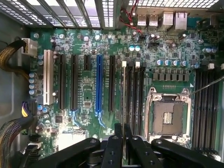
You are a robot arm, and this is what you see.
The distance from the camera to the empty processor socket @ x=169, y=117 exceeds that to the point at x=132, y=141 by 5.0 inches.
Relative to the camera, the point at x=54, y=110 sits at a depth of 9.0 inches.
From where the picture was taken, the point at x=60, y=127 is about 9.1 inches away.
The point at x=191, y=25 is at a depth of 8.7 inches.
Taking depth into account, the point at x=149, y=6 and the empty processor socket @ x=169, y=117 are 6.8 inches apart.
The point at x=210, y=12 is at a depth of 7.6 inches.
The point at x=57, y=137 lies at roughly 9.1 inches from the camera.
